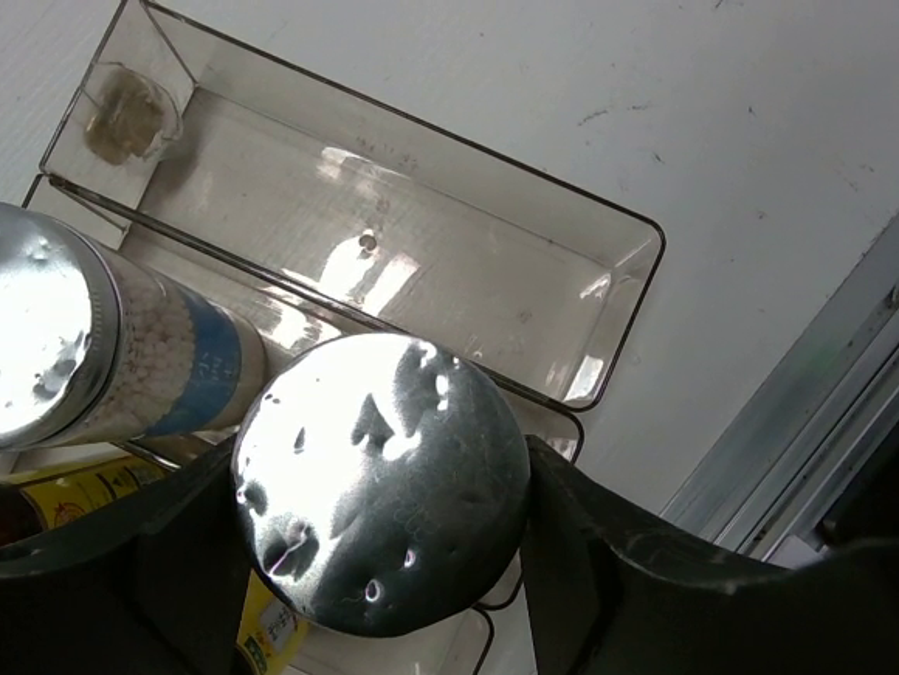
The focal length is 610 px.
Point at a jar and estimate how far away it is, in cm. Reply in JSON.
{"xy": [61, 342], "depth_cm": 13.5}
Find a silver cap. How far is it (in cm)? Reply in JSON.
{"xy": [382, 456], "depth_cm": 10.8}
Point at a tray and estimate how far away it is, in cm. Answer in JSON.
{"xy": [388, 221], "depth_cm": 29.0}
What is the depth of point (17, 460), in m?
0.285
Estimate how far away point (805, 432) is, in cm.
29.8
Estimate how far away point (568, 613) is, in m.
0.096
